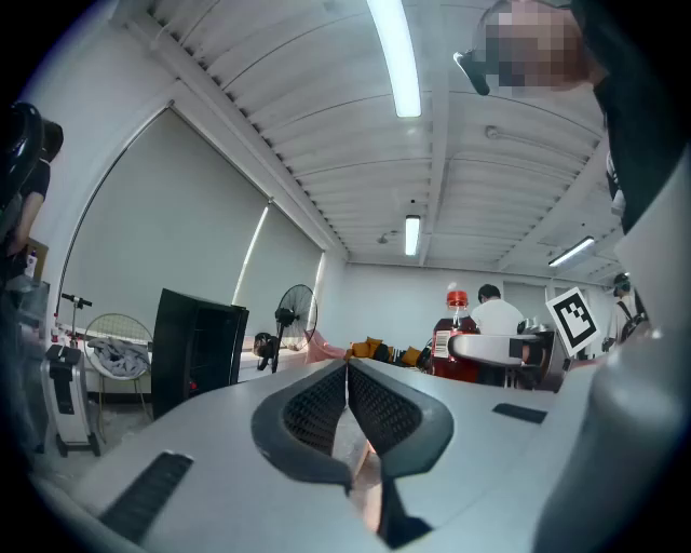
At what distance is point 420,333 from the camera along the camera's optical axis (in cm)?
365.8

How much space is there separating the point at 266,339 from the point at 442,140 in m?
3.201

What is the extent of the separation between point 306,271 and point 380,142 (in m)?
2.590

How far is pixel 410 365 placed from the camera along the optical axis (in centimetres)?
312.1

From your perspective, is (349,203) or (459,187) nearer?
(459,187)

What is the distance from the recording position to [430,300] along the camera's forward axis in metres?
3.835

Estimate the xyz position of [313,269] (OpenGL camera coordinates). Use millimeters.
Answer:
(-716, 162, -3548)

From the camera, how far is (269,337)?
7.171 ft

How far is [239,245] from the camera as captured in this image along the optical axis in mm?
1840

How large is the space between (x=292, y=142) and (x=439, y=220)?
2.578 m

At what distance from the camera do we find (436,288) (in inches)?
152.57

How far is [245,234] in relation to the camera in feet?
6.275

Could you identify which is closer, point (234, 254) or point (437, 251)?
point (234, 254)

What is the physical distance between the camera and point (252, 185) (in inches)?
73.37

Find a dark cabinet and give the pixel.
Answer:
(195,351)

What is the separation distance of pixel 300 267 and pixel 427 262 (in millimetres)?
3182

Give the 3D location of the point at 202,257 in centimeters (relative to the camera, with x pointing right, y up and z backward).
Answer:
(-155.4, 20.8, -141.6)
